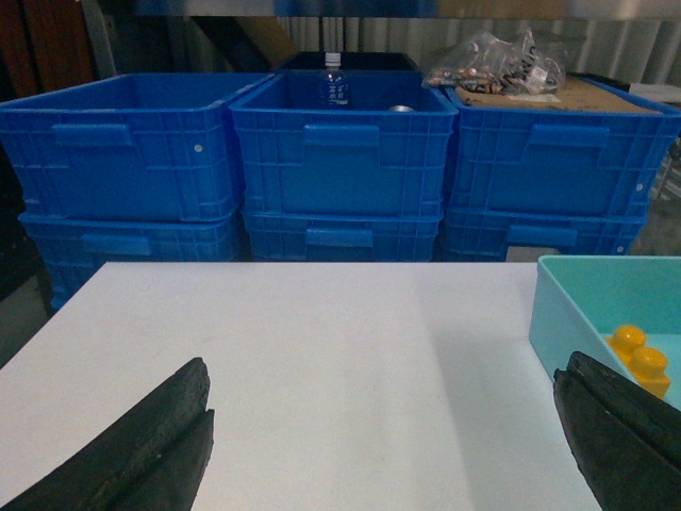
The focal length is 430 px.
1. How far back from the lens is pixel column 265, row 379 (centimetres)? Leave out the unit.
43.5
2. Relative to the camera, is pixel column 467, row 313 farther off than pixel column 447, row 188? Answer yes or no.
no
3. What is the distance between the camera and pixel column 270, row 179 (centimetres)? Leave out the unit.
63.2
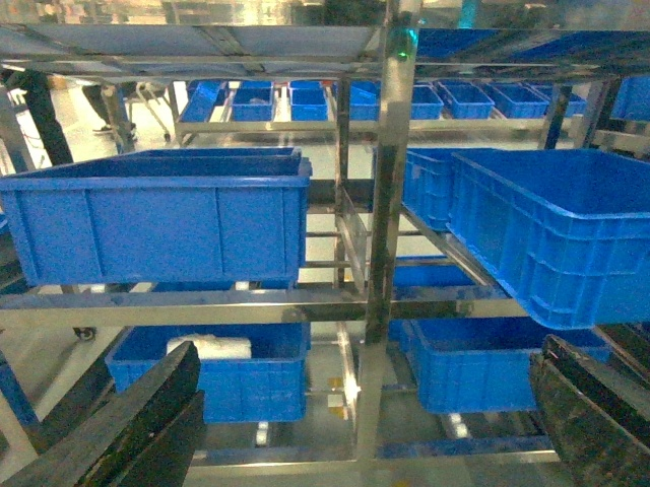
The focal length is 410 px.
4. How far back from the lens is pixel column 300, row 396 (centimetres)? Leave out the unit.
90.2
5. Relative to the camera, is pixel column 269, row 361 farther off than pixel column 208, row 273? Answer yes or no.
yes
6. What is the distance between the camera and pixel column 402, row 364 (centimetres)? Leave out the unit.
130.9
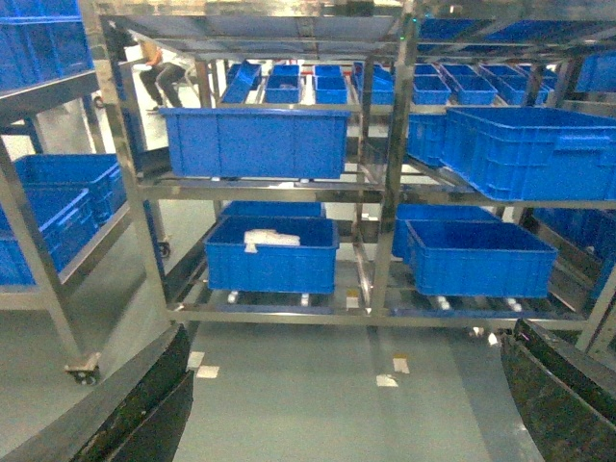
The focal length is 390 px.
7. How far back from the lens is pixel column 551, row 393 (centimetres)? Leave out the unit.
8.2
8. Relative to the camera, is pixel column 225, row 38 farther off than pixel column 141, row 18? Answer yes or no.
yes
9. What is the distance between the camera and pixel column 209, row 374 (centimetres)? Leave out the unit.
130.6
